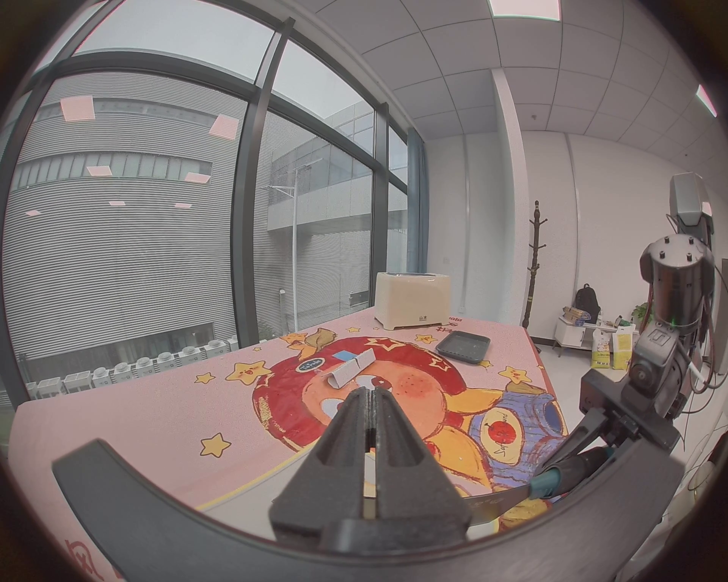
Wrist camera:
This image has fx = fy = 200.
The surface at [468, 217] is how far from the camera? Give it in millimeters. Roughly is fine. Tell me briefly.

Somewhere near 2389 mm.

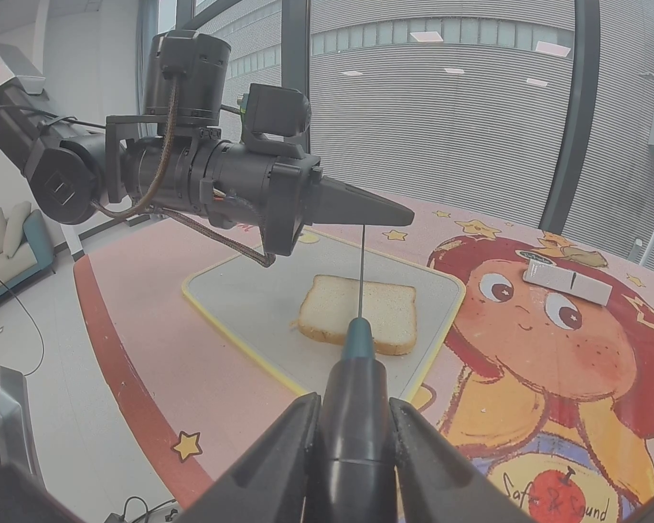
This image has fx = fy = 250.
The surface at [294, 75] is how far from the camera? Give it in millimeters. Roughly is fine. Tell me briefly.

Somewhere near 1293 mm.

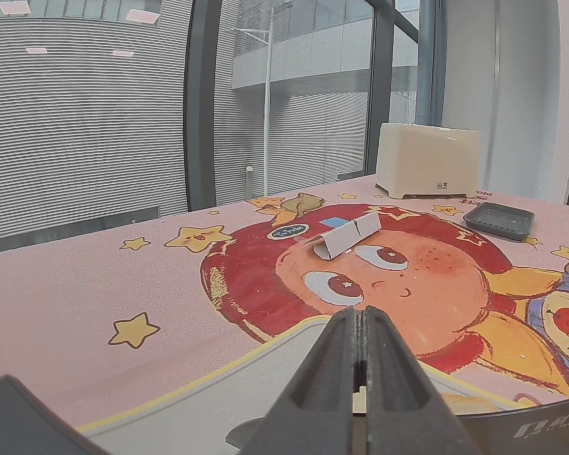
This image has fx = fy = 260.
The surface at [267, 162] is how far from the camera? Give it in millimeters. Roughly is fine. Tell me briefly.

Somewhere near 1380 mm.

